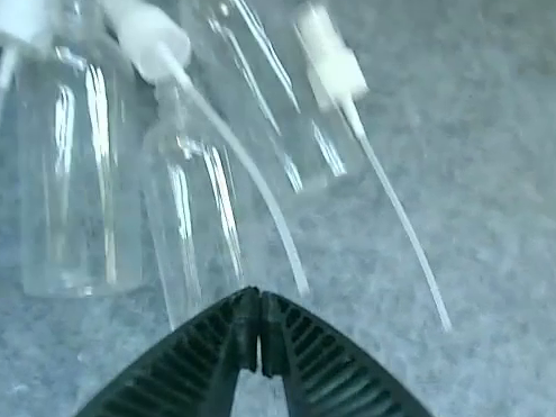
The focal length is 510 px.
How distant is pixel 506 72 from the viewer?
0.248 metres

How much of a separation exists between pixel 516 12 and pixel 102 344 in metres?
0.248

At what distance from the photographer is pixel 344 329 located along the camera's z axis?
0.231 m

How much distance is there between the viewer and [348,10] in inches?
9.28

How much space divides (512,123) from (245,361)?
197 mm

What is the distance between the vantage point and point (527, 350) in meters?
0.246

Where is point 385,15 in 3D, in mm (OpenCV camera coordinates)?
(51, -92, 239)

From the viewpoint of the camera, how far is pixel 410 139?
0.239 m

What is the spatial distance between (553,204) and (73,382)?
237 millimetres

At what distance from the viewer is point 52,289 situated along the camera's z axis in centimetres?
21.2

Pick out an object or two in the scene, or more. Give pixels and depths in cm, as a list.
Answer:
- grey mat (531, 163): 24.9 cm
- loose spray tops (144, 30): 20.3 cm

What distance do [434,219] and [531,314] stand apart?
0.227 feet

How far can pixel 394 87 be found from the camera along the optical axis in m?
0.238

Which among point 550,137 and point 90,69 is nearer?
point 90,69

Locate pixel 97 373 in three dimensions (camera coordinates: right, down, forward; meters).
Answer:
(-0.075, 0.068, 0.214)

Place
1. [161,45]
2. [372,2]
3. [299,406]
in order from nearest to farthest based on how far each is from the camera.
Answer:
[299,406]
[161,45]
[372,2]

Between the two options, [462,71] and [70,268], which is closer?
[70,268]

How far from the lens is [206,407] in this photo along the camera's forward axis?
0.293 feet
